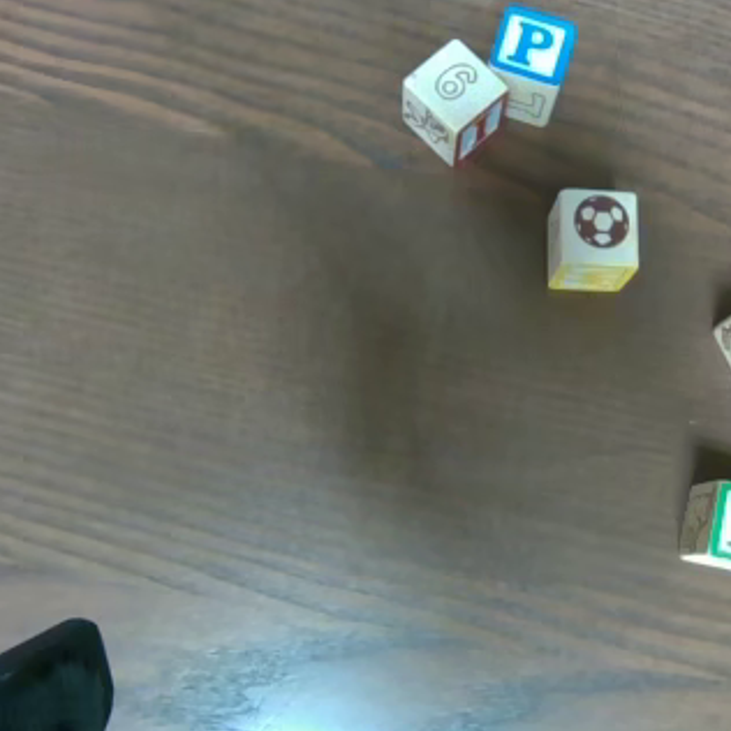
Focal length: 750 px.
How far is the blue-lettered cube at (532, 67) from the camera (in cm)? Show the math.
Physical size ≈ 3.0 cm
Edges: (491, 54), (564, 77)
Apparent size = √((564 − 491)² + (77 − 54)²) = 77 px
Distance = focal length × physical size / apparent size = 750 × 3.0 / 77 = 29.2 cm
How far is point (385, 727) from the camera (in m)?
0.273
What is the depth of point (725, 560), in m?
0.271
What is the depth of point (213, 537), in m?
0.280
